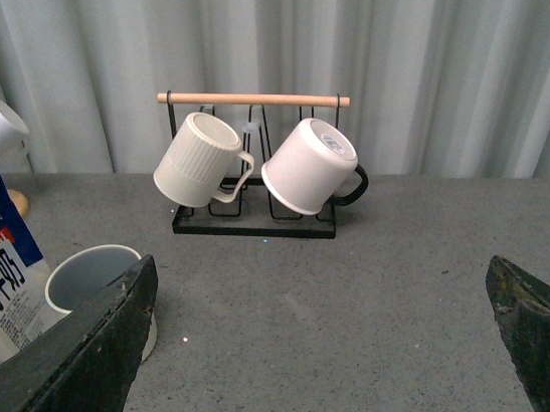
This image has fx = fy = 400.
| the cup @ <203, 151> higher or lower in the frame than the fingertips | higher |
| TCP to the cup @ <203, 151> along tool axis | 34.4 cm |
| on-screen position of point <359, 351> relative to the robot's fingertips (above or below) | below |
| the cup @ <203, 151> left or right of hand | left |
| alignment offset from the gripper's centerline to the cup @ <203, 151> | 10.0 cm to the left, 14.0 cm down |
